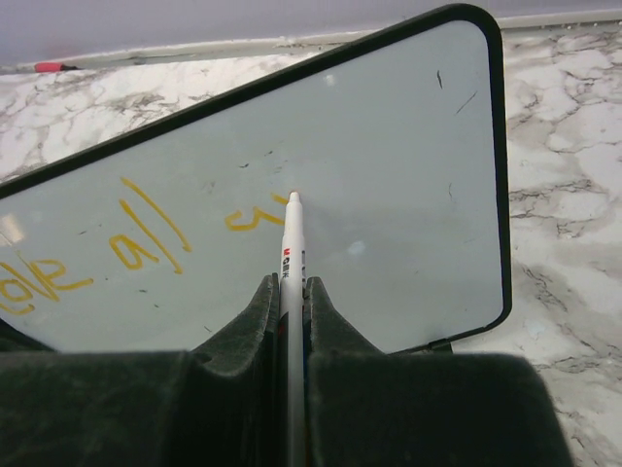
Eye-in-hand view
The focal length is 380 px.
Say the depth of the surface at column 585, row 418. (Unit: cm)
24.6
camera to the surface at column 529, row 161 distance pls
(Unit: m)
0.338
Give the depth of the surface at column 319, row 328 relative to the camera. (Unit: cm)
9.5
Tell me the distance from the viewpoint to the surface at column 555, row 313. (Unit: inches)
11.0
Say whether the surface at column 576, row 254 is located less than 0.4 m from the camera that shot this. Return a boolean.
true
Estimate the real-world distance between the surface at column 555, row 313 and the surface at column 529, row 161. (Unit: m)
0.138
